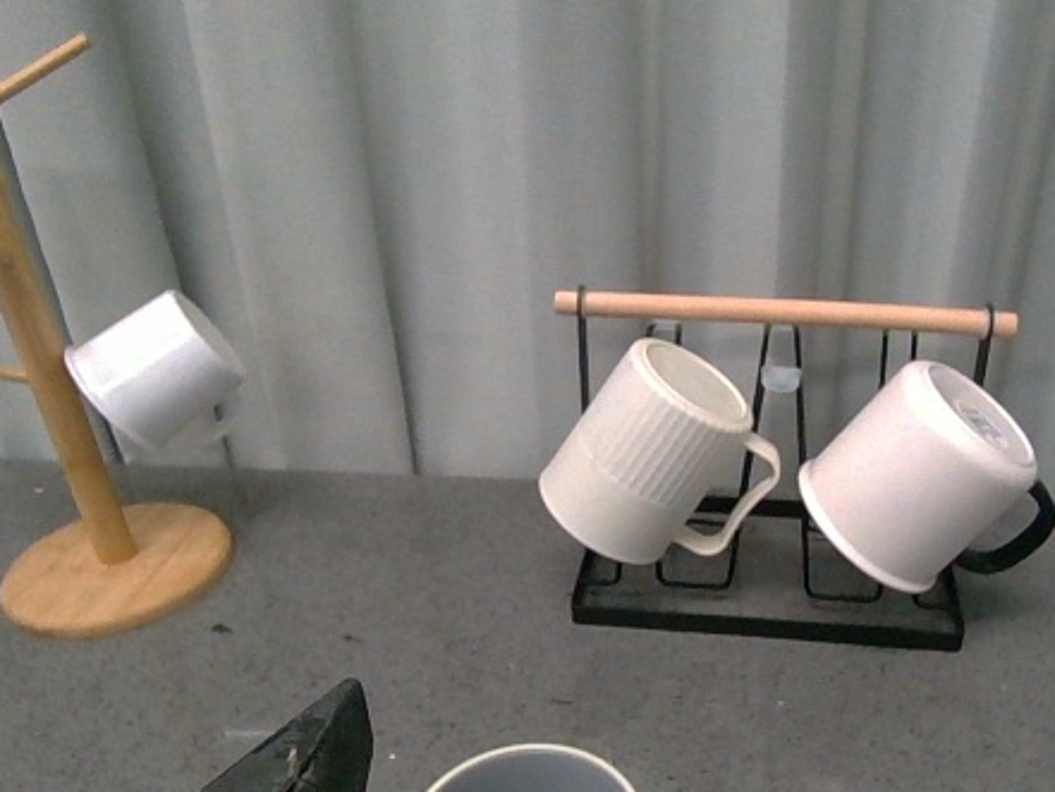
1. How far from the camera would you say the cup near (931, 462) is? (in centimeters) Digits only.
45.3
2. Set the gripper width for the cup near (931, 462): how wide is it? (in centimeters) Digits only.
10.9
